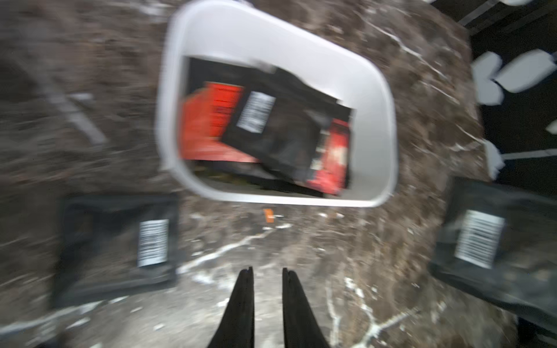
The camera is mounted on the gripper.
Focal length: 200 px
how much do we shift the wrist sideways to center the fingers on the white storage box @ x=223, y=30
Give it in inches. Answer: Left 2.0 in
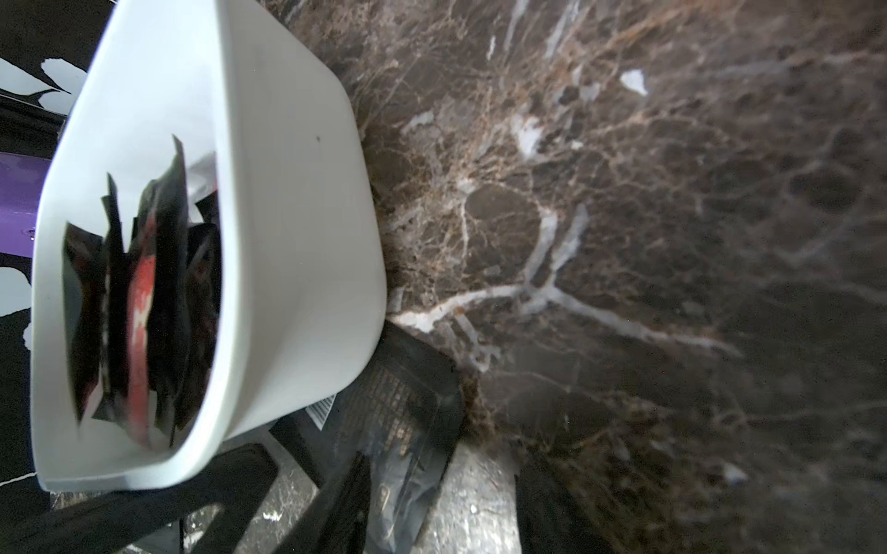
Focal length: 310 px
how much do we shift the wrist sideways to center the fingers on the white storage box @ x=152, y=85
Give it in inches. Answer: Left 5.3 in
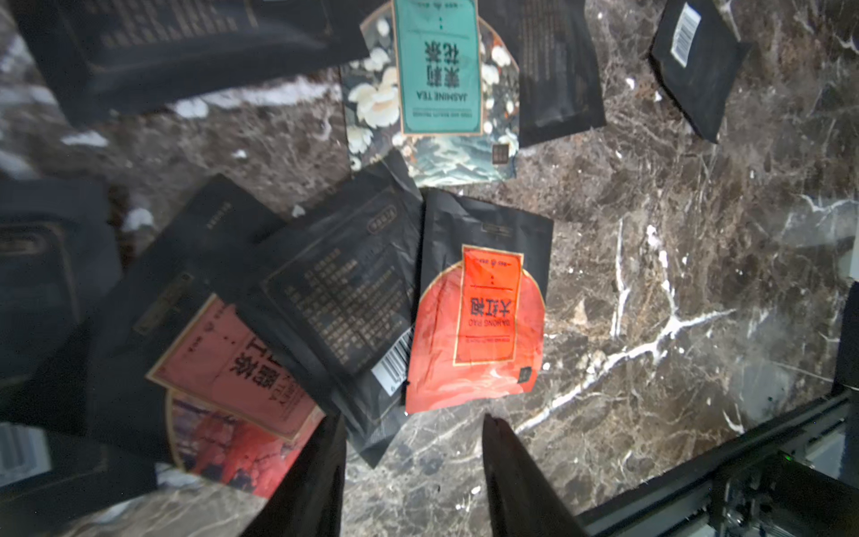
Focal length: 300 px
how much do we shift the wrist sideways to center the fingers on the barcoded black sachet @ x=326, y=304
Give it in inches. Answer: Left 1.3 in
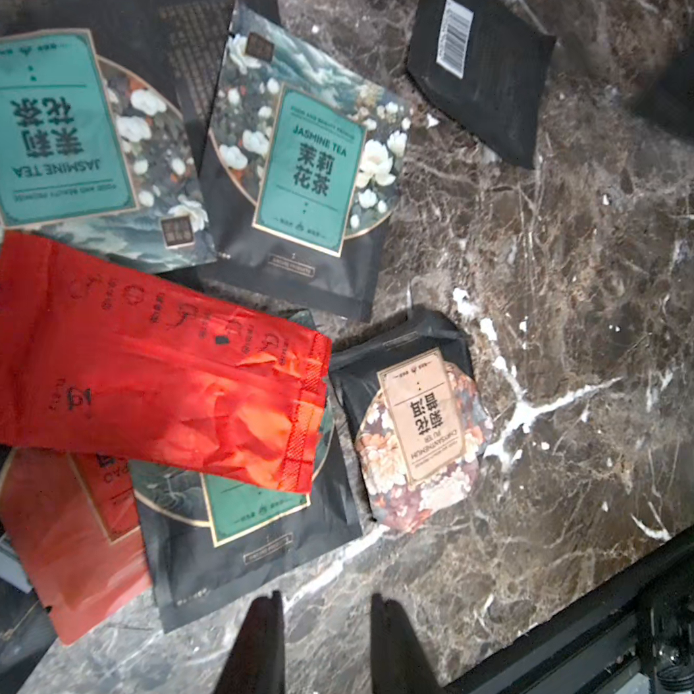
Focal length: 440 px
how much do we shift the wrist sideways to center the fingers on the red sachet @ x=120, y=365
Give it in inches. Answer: Left 2.4 in
